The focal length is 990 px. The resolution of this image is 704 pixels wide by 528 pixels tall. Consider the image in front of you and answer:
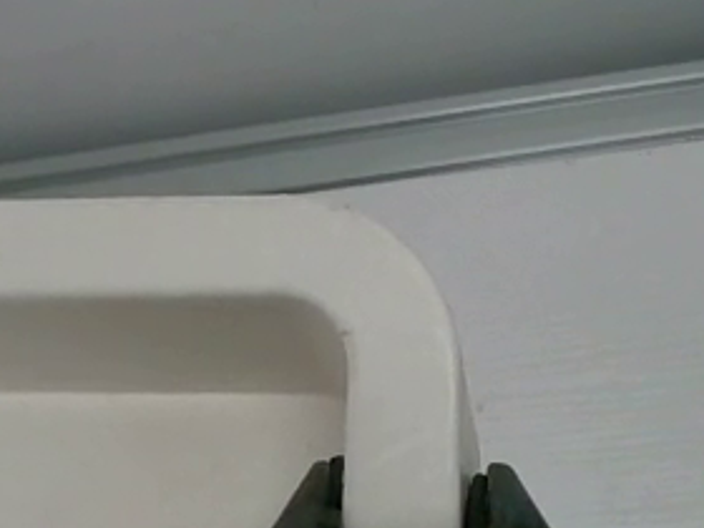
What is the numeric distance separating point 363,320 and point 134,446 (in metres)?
0.050

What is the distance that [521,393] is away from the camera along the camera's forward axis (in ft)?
1.335

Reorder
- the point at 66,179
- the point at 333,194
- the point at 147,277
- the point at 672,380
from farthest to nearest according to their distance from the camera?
1. the point at 66,179
2. the point at 333,194
3. the point at 672,380
4. the point at 147,277

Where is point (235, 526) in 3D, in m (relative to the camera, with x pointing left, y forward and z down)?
(0.018, 0.153, 0.041)

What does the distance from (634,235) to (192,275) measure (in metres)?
0.333

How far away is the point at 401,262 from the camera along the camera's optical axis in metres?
0.135

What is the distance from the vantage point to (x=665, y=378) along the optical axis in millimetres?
399

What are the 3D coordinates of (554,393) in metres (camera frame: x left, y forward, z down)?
(-0.084, 0.404, 0.054)

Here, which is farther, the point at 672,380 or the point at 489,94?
the point at 489,94

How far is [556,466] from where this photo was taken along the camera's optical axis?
1.277 ft

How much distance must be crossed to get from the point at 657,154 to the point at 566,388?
0.406 feet

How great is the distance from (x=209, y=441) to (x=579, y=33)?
0.377 m

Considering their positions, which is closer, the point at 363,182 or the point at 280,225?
the point at 280,225

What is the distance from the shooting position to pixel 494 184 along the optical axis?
45.9 centimetres

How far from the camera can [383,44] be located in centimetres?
48.0

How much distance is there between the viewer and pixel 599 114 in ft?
1.564

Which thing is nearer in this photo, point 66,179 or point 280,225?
point 280,225

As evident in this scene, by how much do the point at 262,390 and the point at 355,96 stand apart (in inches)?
14.31

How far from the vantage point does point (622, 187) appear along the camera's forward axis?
0.447 metres

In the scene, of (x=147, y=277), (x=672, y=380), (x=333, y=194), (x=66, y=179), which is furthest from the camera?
(x=66, y=179)

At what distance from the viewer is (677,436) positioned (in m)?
0.387

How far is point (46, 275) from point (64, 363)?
22mm

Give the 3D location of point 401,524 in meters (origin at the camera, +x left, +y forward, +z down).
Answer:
(-0.006, 0.120, 0.032)
